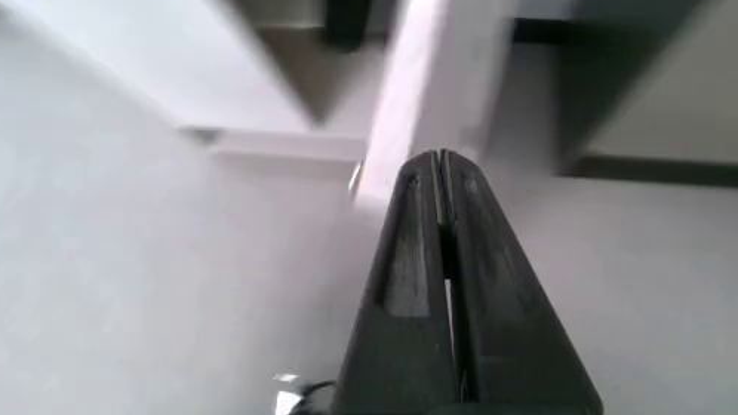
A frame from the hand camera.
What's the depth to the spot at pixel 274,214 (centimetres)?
100.2 cm
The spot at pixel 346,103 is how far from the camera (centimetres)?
86.3 cm
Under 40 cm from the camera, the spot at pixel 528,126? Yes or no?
no
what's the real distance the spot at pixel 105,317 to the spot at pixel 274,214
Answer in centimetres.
41.7 cm
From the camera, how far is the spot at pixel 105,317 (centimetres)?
105.0 cm
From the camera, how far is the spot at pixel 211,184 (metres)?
1.029 m
